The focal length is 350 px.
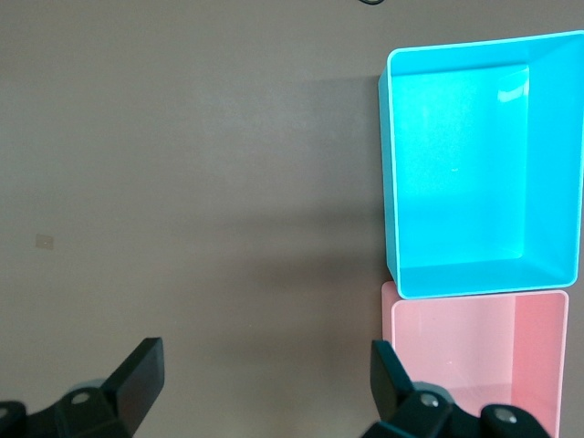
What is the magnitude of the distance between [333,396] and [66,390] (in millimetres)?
473

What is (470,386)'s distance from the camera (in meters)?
0.606

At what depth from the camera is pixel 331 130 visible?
1.758 feet

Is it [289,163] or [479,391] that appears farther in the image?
[479,391]

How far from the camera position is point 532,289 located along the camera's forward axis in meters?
0.480

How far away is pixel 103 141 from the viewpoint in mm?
544

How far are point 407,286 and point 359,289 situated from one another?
0.298 ft

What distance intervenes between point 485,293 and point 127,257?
0.546m

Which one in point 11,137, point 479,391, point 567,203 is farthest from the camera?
point 479,391

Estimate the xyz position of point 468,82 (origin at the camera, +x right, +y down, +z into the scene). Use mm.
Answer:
(257, -204, 517)

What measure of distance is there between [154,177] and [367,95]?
13.79 inches

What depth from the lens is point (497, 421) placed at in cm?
9.4

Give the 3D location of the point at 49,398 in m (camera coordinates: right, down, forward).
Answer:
(-0.436, 0.317, 0.623)

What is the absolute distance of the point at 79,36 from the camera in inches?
20.39

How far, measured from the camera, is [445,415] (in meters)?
0.098

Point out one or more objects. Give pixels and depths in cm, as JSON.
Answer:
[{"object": "pink bin", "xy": [558, 365], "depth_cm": 50.4}, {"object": "blue bin", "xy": [392, 182], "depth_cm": 46.2}]

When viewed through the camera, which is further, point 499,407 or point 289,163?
point 289,163

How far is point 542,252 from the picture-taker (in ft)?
1.723
